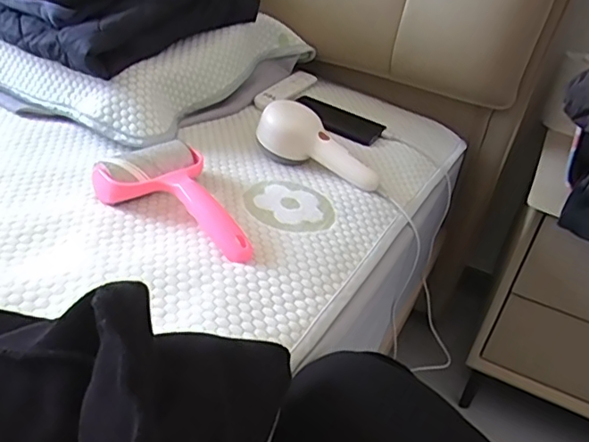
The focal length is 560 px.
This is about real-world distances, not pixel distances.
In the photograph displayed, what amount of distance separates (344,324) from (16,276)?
11.60 inches

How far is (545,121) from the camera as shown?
3.263 feet

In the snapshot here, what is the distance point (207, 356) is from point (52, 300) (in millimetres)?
203

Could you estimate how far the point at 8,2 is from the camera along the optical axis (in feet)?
2.346

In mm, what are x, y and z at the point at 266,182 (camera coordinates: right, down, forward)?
(-34, -47, 676)

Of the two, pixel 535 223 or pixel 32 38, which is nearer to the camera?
pixel 32 38

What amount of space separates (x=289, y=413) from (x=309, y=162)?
380 millimetres

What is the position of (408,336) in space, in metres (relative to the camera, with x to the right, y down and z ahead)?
(0.233, 0.236, 1.140)

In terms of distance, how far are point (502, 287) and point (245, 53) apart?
56.6cm

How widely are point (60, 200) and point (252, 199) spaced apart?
0.676 feet

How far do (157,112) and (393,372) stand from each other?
45.8 centimetres

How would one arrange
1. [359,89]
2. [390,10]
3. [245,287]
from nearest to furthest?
[245,287] < [390,10] < [359,89]

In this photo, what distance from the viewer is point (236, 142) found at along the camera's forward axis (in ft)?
2.481

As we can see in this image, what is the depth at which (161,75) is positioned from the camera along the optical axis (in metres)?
0.736

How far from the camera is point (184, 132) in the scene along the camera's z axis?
2.531ft

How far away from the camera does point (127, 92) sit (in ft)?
2.287

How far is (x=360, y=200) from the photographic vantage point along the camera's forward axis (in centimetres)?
67.1

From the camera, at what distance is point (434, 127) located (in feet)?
3.067

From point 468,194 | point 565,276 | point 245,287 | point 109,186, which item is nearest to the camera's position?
point 245,287

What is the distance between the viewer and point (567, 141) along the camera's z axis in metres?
1.003

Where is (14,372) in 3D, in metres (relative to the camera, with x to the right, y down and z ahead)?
(-0.140, 0.075, 0.278)

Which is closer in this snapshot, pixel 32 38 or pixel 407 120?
pixel 32 38

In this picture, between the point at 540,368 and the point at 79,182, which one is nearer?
the point at 79,182
